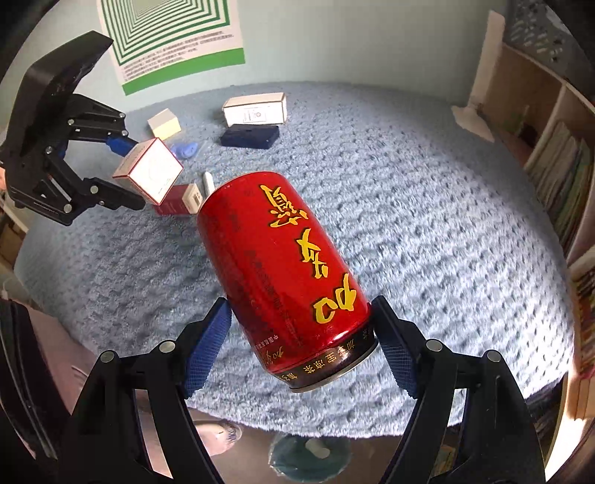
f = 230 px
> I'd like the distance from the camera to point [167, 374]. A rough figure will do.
Approximately 6 centimeters.
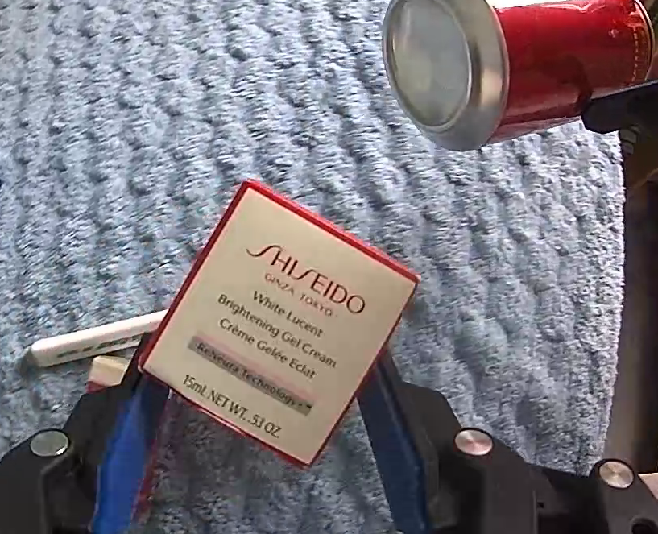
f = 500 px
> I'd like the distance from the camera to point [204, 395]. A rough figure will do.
Approximately 9 centimeters.
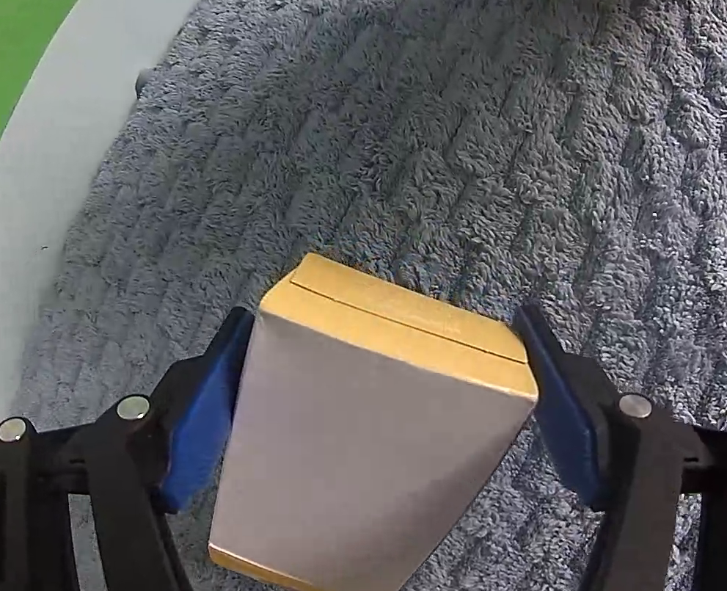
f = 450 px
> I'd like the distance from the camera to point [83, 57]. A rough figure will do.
Approximately 14 centimeters.
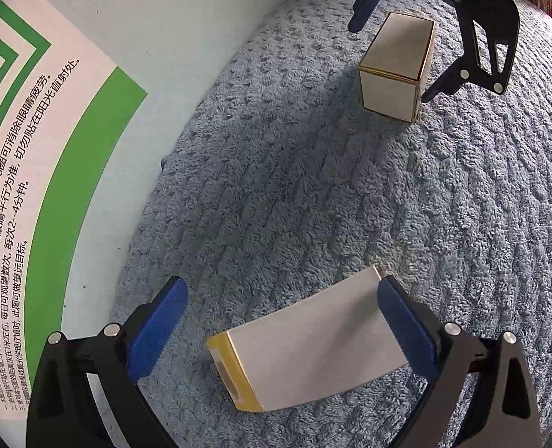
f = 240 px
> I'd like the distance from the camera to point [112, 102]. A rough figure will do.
Approximately 19 centimeters.
